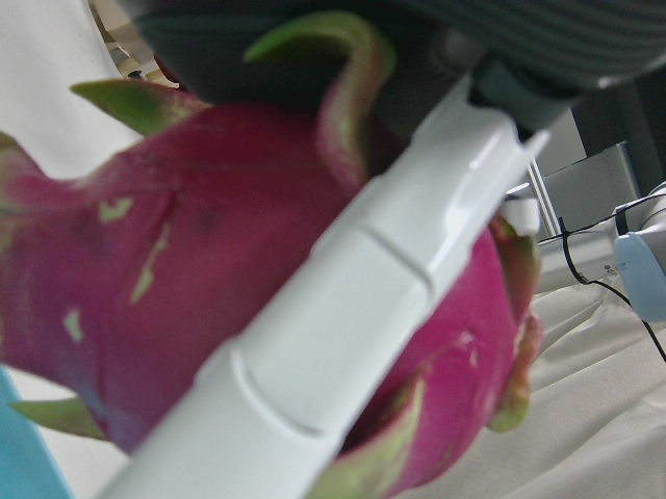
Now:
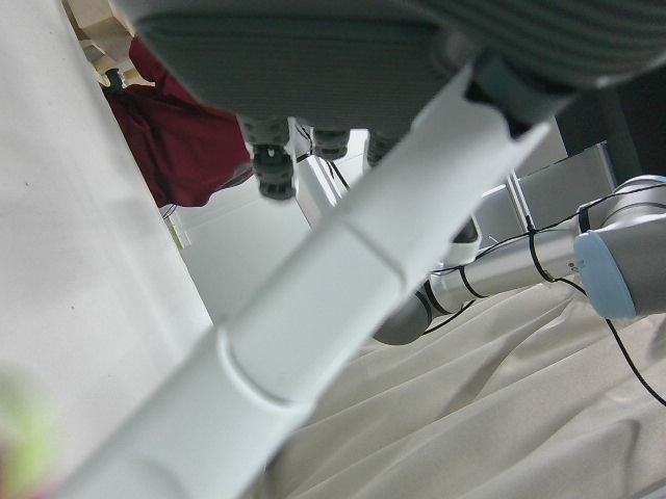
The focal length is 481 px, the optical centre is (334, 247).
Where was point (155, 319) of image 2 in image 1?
hidden
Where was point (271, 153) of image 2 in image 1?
moved
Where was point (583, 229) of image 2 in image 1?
[621, 231]
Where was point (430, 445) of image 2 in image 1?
hidden
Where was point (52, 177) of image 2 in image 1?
hidden
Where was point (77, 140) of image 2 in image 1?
[107, 142]
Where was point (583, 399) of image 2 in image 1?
[618, 404]
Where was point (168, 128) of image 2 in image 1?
hidden
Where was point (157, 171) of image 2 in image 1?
hidden
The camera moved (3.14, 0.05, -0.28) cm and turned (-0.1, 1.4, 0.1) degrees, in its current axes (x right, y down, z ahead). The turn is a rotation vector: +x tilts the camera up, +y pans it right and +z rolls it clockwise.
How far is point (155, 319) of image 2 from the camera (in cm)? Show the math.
Match in image 1: hidden, so can't triangulate
Depth by eye ≈ 92.0 cm
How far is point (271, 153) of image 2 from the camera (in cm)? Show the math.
Match in image 1: it moved, so can't triangulate
Depth by eye ≈ 21.1 cm
